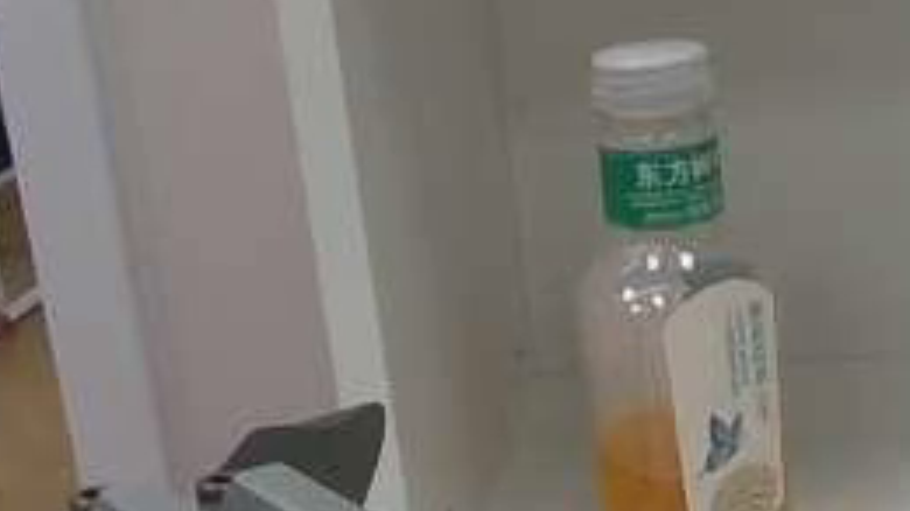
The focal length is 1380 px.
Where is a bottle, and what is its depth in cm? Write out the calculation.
Position in the image: (677, 323)
Endpoints: (578, 304), (766, 291)
Span in the image = √((766 - 578)² + (304 - 291)²) = 188 px
Physical span ≈ 6.4 cm
Depth = focal length × physical span / span in the image = 1380 × 6.4 / 188 = 47.0 cm
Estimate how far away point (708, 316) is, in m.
0.45
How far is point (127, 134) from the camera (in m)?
0.71
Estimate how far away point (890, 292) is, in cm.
68.1
